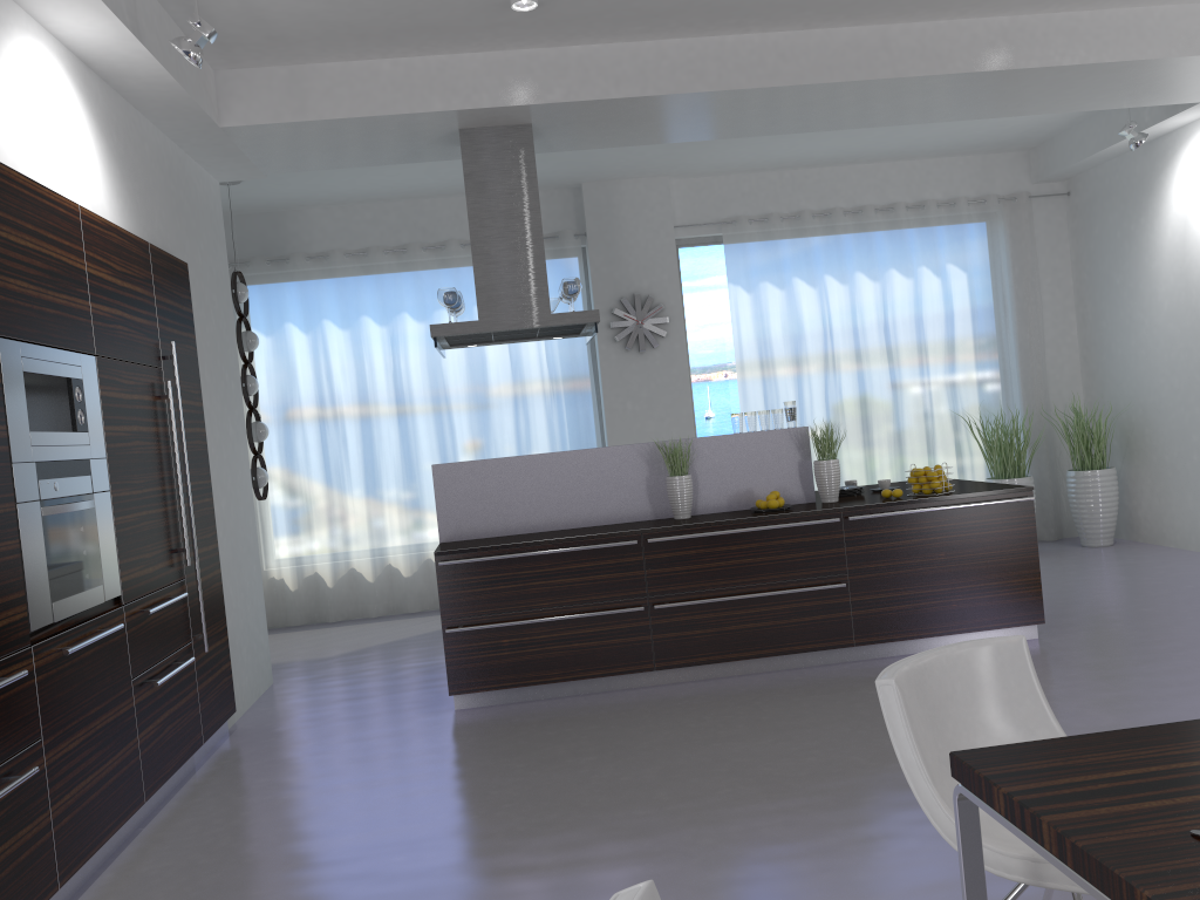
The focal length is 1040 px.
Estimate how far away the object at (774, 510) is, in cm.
586.2
